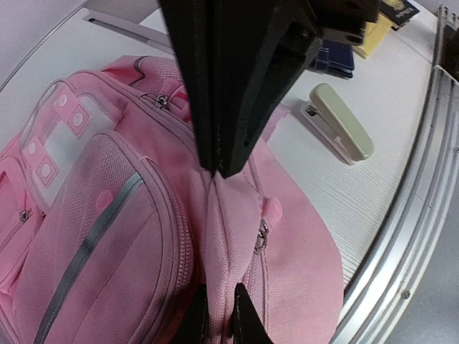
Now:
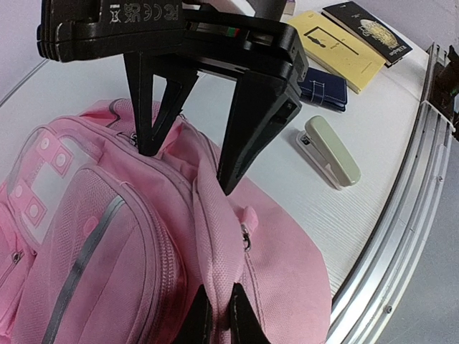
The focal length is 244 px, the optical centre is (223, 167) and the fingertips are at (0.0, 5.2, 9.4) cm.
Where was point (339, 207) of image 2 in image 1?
[352, 184]
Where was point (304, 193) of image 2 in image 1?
[312, 170]
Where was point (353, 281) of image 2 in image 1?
[370, 264]
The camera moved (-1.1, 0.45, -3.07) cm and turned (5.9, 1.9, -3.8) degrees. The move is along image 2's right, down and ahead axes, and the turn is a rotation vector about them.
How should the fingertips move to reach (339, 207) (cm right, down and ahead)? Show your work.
Same point in image 1: (352, 184)
Lens distortion: too large to triangulate
Depth by eye: about 31.0 cm
Right of the camera: about 16.1 cm
Down from the camera: about 5.5 cm
From the fingertips = (right, down, depth) - fingertips = (16.1, 5.5, 31.0) - (0.0, 5.2, 9.4) = (16.1, 0.3, 21.6) cm
Is that point where the fingertips would close? no
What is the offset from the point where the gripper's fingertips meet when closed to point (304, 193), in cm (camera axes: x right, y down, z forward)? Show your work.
Same point in image 1: (312, 170)
Lens distortion: small
Without the rotation = (312, 170) rotated by (-5.9, -1.9, 3.8) degrees = (302, 201)
Disparity in y = 201 - 193 = 8 px, too small to triangulate
Depth by eye: about 31.7 cm
Right of the camera: about 11.0 cm
Down from the camera: about 3.6 cm
From the fingertips = (right, down, depth) - fingertips = (11.0, 3.6, 31.7) - (0.0, 5.2, 9.4) = (11.0, -1.6, 22.3) cm
Is that point where the fingertips would close? no
